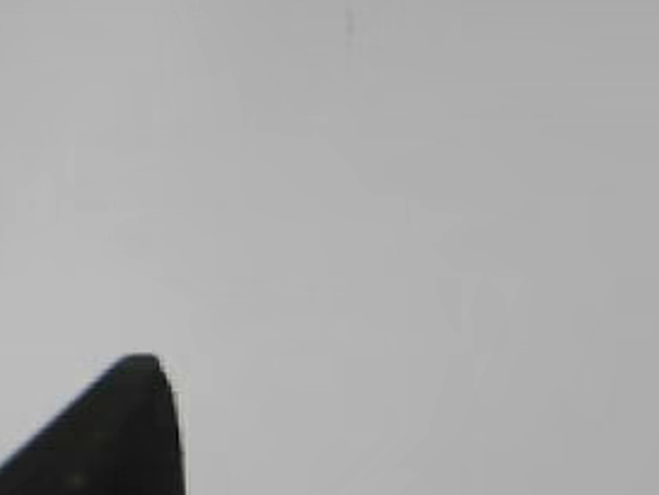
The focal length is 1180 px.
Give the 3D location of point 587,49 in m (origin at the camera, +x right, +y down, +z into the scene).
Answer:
(0.097, -0.075, 0.436)

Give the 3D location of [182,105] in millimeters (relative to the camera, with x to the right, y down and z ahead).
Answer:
(-51, -50, 421)

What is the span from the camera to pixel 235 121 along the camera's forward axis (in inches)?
16.43

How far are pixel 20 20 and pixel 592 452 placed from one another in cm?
25.5

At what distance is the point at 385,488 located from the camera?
0.347 metres

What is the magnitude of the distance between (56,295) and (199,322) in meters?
0.045

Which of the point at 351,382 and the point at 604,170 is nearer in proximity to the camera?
the point at 351,382

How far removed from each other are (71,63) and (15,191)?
0.184ft

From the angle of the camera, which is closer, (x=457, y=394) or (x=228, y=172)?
(x=457, y=394)

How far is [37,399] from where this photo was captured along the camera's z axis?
1.192 ft

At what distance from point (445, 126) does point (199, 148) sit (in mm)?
85

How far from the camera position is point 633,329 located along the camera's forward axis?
0.373 m

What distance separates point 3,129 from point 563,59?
199 millimetres

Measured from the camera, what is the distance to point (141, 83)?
1.400 ft

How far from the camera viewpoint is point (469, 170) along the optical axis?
406 mm

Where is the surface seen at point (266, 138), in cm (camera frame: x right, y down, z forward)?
(-2.2, -3.8, 41.4)

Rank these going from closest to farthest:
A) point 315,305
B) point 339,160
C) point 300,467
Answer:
1. point 300,467
2. point 315,305
3. point 339,160

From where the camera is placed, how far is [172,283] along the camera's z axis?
383 mm

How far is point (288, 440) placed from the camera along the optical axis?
0.355 metres

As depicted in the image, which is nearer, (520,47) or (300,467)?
(300,467)

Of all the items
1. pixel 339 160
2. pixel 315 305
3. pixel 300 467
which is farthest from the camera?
pixel 339 160

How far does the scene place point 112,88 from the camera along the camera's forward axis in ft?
1.396

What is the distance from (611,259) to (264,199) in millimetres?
118
